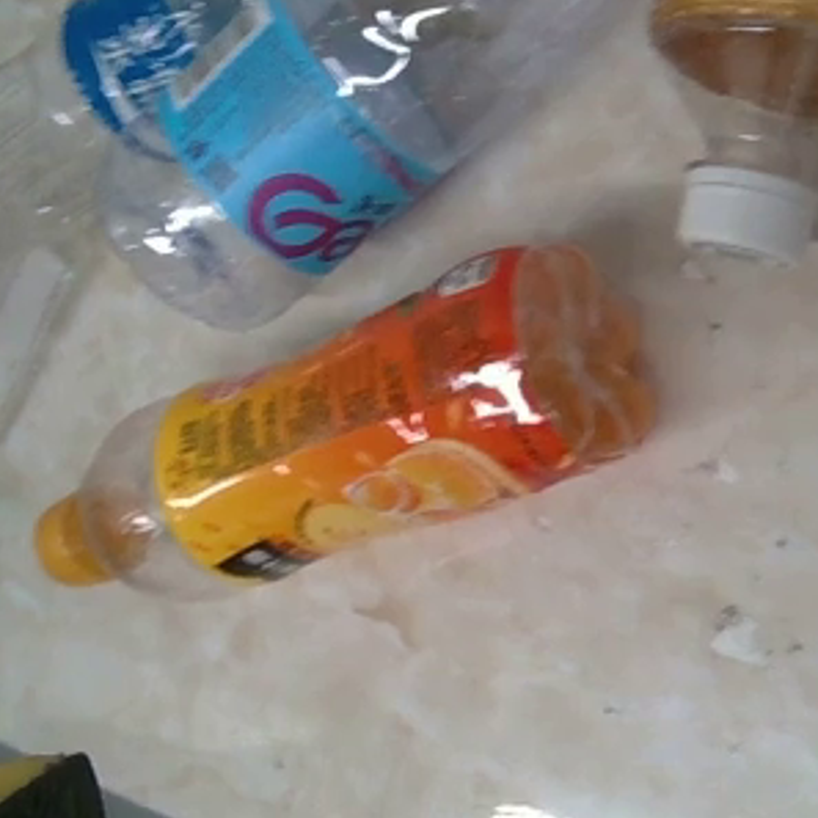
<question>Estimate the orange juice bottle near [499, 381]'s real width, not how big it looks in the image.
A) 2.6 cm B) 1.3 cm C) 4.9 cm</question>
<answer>C)</answer>
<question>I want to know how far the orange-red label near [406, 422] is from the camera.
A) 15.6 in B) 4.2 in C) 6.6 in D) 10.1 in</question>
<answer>D)</answer>
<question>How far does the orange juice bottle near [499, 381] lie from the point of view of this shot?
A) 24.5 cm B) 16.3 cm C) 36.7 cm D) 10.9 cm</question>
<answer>A)</answer>
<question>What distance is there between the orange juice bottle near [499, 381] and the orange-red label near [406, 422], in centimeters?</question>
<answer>2.8 cm</answer>
